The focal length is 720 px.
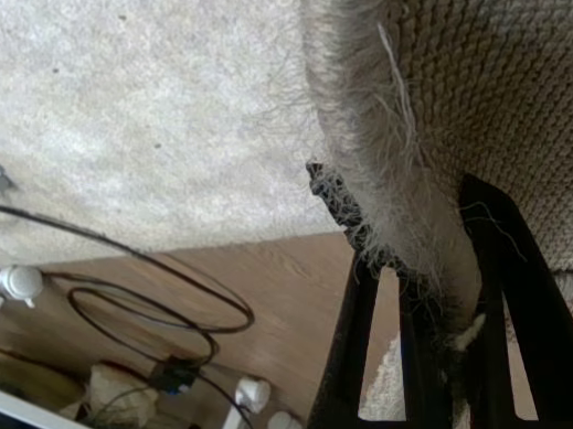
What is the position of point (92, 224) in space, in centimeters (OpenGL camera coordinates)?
(-18.6, -1.1, -73.7)

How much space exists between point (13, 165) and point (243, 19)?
0.365m

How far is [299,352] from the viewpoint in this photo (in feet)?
2.945

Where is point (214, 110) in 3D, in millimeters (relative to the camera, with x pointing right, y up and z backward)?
(-44, 66, -477)

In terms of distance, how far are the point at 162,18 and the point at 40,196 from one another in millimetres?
357

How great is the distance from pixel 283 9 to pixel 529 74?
0.865 feet

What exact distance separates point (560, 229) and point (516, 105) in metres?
0.047

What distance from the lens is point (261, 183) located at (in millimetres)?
540

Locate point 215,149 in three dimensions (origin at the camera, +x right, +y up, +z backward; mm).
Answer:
(-47, 45, -520)

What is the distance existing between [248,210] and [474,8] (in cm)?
47.8

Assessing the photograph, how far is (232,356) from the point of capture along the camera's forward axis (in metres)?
1.001

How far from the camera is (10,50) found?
50.2 centimetres

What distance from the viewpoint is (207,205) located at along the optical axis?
60.5 centimetres

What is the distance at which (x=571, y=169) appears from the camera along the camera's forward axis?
0.481 feet

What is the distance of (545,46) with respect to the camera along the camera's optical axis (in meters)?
0.119

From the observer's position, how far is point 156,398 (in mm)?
1389

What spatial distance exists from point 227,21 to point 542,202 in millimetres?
274

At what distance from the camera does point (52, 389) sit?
5.038 feet
